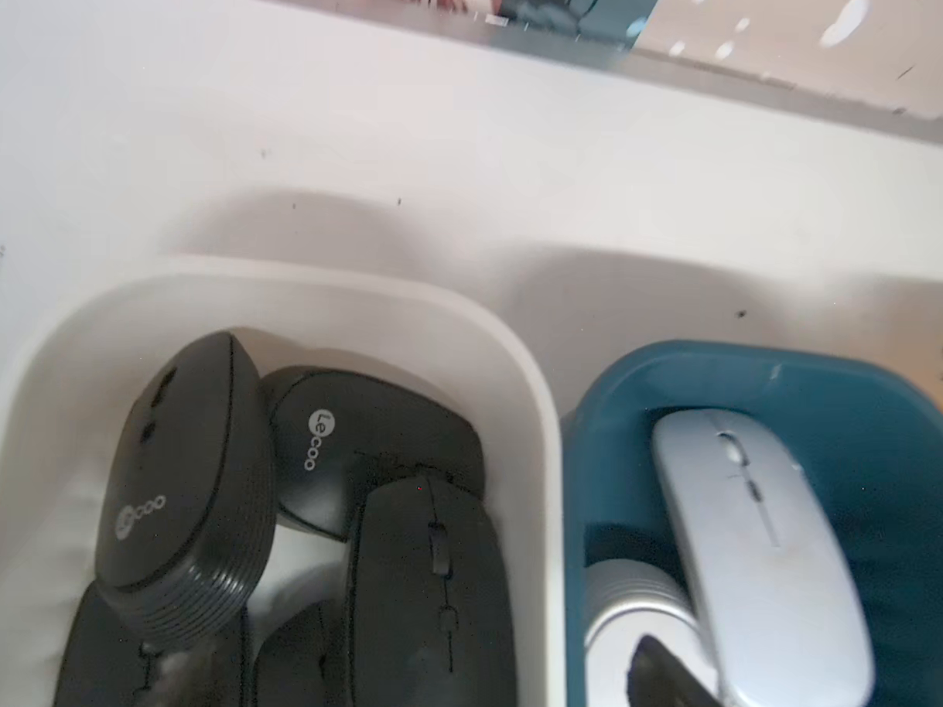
how far is the black mouse at column 420, row 658 away from the gripper tips -> Around 6.2 cm to the black mouse at column 420, row 658.
Can you tell which is nearer the fingertips, the black mice at column 188, row 503 or the white plastic tub at column 409, row 333? -> The black mice is nearer.
